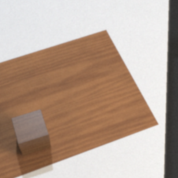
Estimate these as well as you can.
The camera depth at the spot at pixel (177, 135) is 119.1 centimetres.
The block seen at (31, 132) has a depth from the camera of 41.2 centimetres.
The spot at pixel (126, 102) lies at roughly 50.9 centimetres from the camera.
The spot at pixel (167, 104) lies at roughly 124.9 centimetres from the camera.
Relative to the camera, the spot at pixel (116, 82) sits at a depth of 52.6 centimetres.
The estimated distance from the spot at pixel (4, 6) to the block seen at (31, 132) is 30.2 centimetres.
